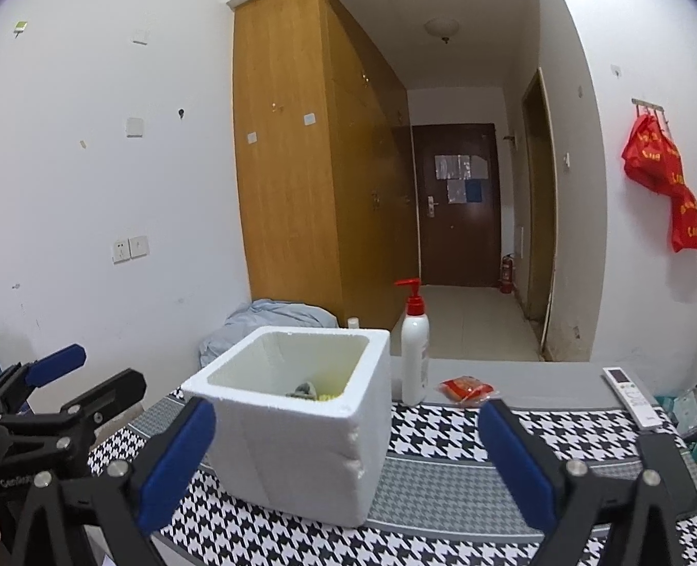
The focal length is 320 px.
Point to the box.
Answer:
(294,433)

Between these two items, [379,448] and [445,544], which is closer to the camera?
[445,544]

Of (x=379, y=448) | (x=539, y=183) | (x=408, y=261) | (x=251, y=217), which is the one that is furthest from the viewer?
(x=408, y=261)

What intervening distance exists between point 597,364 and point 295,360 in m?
0.591

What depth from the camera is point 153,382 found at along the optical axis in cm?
114.6

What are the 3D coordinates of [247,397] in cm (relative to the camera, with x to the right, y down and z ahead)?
(-8.6, 9.6, 24.6)

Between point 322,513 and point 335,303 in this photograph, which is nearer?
point 322,513

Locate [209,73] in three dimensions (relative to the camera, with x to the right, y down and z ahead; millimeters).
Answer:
(-750, -1166, 1332)

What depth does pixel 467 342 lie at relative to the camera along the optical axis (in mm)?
2285

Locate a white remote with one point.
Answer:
[632,397]

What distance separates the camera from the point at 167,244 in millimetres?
1238

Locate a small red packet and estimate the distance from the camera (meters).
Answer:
(467, 389), 0.455 meters

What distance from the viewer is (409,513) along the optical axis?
26.9cm

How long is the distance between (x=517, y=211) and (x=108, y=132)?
139.54 inches

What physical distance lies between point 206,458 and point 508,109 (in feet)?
13.028

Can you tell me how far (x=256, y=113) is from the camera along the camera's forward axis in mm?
1519

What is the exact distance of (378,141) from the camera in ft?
7.253

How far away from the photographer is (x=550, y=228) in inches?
89.98

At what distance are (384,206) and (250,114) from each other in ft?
3.996

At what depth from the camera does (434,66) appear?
2.679 meters
